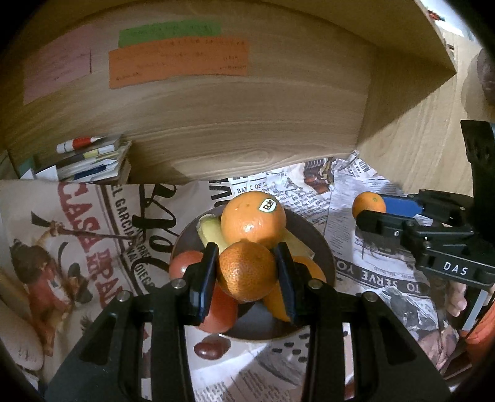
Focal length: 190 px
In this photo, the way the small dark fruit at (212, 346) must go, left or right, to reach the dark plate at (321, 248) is right.
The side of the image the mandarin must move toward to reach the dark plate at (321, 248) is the right.
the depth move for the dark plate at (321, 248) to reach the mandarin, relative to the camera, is closer
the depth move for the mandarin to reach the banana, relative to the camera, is farther
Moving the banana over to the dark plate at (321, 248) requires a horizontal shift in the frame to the right.
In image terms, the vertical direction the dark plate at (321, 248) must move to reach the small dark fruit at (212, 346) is down.
